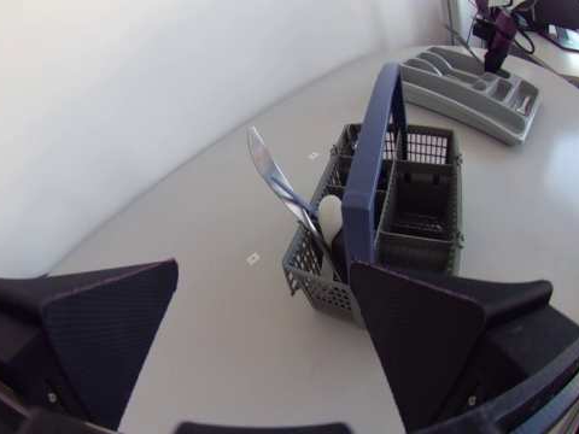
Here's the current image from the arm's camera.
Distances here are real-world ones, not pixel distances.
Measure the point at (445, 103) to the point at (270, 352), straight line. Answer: 52.5cm
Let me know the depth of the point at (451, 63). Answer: I'd say 58.0cm.
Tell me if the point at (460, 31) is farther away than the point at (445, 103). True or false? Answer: true
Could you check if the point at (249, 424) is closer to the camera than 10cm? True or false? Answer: false
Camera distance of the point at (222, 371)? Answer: The depth is 30.0cm.
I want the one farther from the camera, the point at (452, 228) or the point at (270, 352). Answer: The point at (270, 352) sits farther back.
